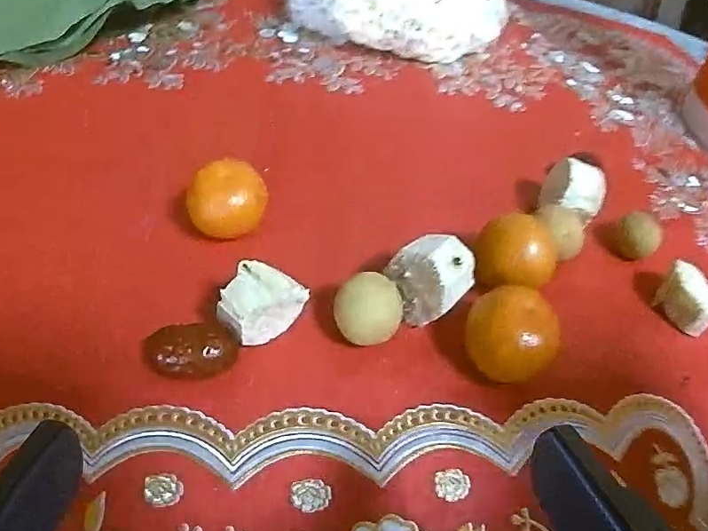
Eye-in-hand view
If you cut the picture in two and binned the half without the orange seen at (225, 197), which half, right or left, did you bin?
Answer:
Right
Of two statements, 'the green cloth seen at (34, 25) is left of the centre' and 'the green cloth seen at (34, 25) is right of the centre', which is false, the second or the first?
Answer:
The second
Which side edge, left or right, would the green cloth seen at (34, 25) leave the frame through if it took the longest horizontal path out?
Answer:
Right
